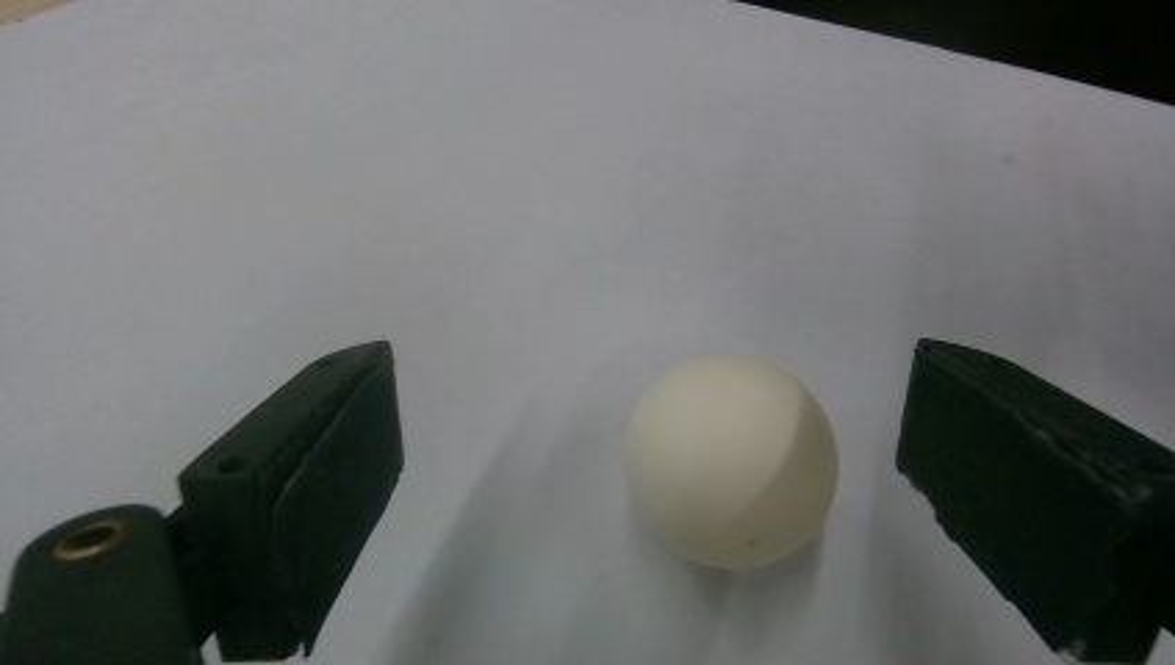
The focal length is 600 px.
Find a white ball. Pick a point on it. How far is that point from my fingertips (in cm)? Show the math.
Where the fingertips would meet: pixel (638, 372), depth ≈ 11.4 cm
White ball: pixel (732, 447), depth ≈ 10.1 cm
Forward = object depth - fingertip depth = 10.1 - 11.4 = -1.3 cm
Right of the fingertips ≈ 1.5 cm
Down from the fingertips ≈ 1.2 cm
Distance = √(forward² + right² + down²) = √((-1.3)² + 1.5² + 1.2²) = 2.3 cm
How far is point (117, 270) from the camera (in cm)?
16.8
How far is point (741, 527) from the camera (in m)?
0.10
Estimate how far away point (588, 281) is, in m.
0.18
